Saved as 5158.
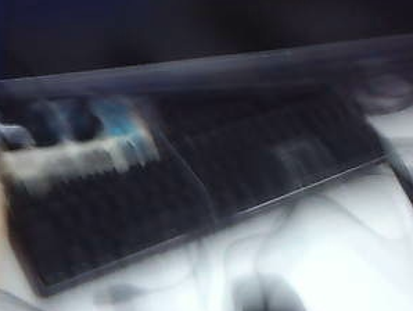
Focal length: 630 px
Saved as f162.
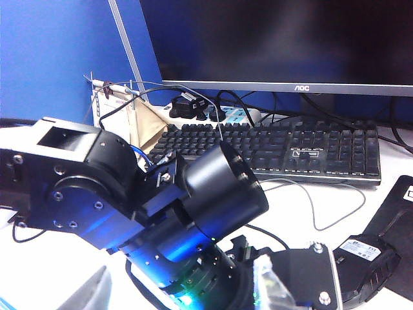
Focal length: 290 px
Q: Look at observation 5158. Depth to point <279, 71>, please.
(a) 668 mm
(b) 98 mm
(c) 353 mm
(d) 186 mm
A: a
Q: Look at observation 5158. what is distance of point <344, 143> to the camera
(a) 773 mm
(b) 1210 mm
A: a
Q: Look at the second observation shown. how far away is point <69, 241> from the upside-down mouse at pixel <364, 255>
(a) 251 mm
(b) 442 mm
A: b
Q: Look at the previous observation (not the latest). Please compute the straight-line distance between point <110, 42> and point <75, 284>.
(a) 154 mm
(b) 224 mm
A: b
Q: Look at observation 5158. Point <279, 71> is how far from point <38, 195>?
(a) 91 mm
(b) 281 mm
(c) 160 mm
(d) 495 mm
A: b
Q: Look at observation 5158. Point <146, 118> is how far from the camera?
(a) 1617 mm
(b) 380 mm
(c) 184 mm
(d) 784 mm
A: d
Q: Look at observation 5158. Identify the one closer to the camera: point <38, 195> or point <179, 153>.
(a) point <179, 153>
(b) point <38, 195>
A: b
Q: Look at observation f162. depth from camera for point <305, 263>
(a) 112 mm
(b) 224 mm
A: b
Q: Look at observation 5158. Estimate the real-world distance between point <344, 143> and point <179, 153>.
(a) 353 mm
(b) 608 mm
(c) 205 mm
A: c
